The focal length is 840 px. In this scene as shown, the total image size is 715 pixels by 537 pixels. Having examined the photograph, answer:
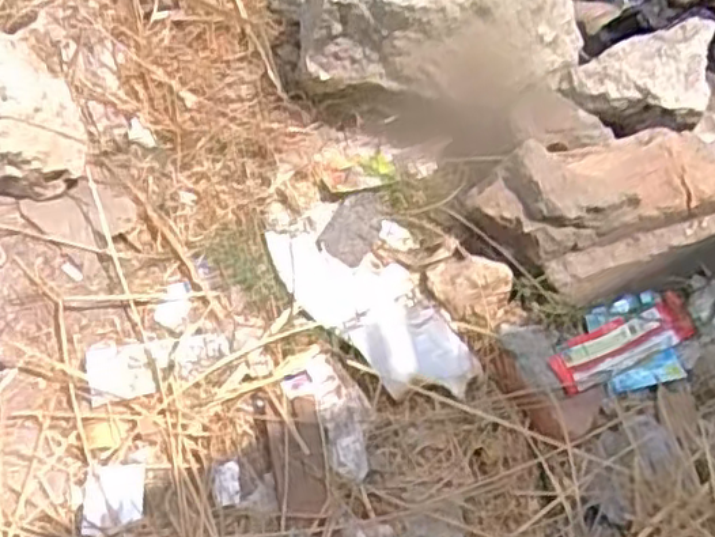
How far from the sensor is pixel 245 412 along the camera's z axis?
2.879 ft

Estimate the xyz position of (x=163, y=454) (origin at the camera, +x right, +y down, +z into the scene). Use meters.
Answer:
(-0.193, 0.186, 0.828)

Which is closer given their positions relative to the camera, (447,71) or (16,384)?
(16,384)

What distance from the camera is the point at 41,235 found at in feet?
3.13

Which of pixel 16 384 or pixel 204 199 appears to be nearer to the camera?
pixel 16 384

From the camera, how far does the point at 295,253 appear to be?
39.31 inches

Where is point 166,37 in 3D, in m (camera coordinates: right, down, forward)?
(-0.263, -0.318, 1.143)

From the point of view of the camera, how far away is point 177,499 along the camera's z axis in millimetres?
817

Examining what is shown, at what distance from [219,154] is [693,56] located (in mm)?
607

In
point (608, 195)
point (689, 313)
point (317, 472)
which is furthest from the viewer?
point (689, 313)

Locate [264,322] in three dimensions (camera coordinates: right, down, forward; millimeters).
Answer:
(-104, 61, 932)

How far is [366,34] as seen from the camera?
3.329 ft

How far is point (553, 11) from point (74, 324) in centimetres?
73.5

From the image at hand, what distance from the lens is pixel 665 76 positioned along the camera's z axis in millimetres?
1061

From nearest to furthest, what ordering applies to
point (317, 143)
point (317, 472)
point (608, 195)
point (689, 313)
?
point (317, 472) < point (608, 195) < point (689, 313) < point (317, 143)

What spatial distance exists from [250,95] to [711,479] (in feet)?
2.34

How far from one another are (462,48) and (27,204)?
55.8cm

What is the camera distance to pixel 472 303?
975 mm

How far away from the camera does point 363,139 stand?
1.11m

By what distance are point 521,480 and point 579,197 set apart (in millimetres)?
301

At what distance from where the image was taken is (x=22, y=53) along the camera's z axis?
1.01 metres

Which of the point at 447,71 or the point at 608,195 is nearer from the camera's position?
the point at 608,195

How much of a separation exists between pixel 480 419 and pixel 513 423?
0.04 meters
